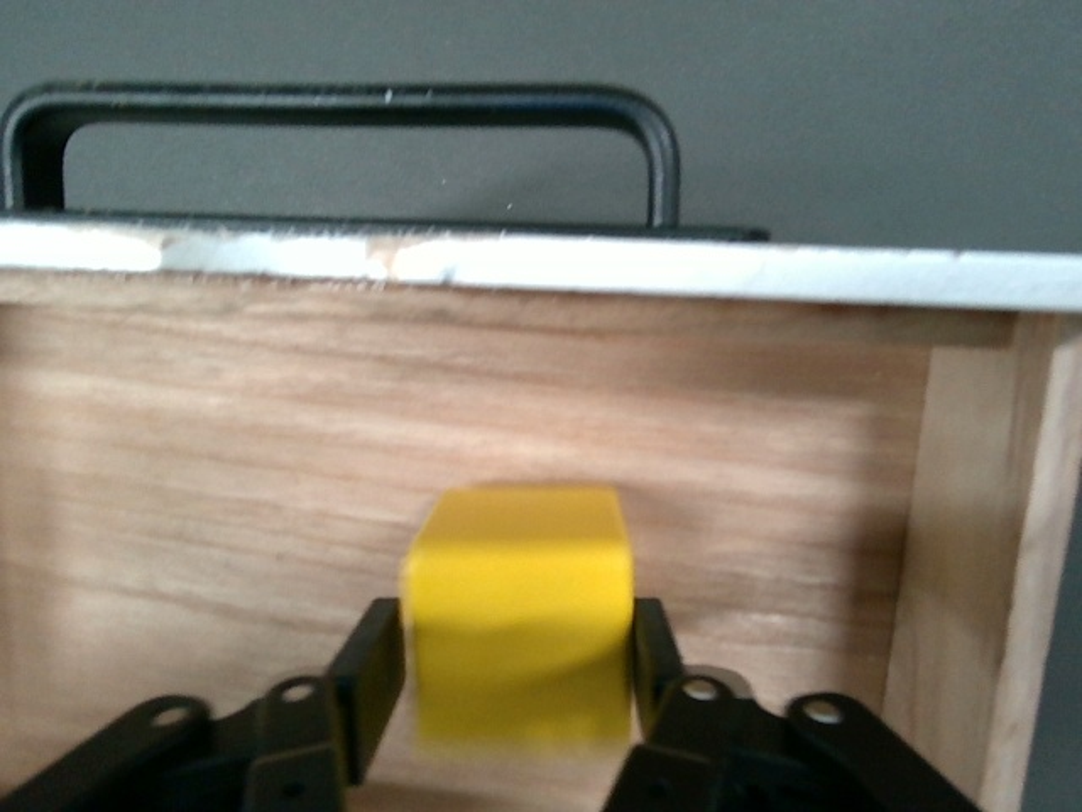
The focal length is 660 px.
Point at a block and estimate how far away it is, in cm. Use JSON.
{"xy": [516, 574], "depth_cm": 14.4}
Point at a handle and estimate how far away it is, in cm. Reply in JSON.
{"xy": [43, 119], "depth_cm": 15.3}
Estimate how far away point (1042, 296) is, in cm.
10.6
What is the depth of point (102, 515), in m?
0.204
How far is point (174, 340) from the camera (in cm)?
19.2
